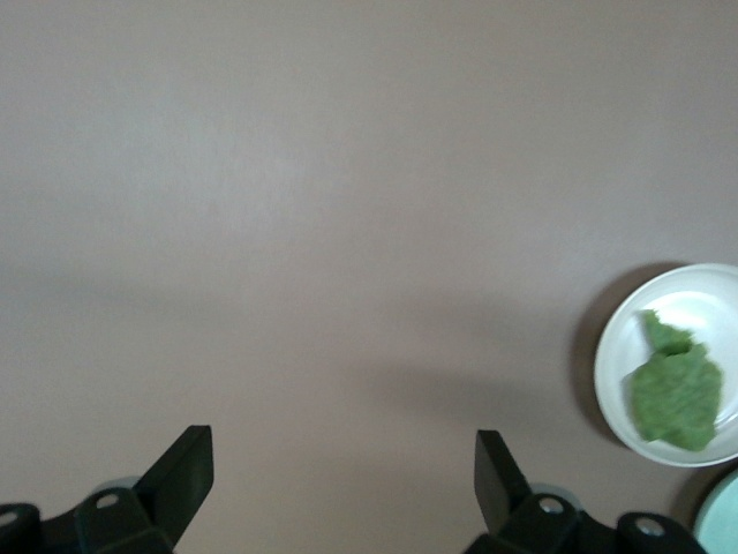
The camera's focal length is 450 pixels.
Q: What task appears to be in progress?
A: The gripper may be about to handle the leafy item or the dishes, although the exact task is unclear.
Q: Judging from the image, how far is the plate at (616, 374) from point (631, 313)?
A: ~6.2 cm.
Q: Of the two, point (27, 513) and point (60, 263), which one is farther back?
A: Point (60, 263).
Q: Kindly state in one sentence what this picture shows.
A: The picture shows a pale surface with a white dish containing a green leafy item at the right, part of a teal round object in the corner, and two black gripper fingers at the bottom.
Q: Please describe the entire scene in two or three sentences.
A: A mostly bare, pale greyish-beige surface fills the view, with two black gripper fingers reaching in from the bottom edge. On the right, a round white dish holds a green, leafy item resembling lettuce. Part of a pale teal round object is visible in the lower right corner.
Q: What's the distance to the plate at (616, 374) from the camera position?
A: ~43.9 cm.
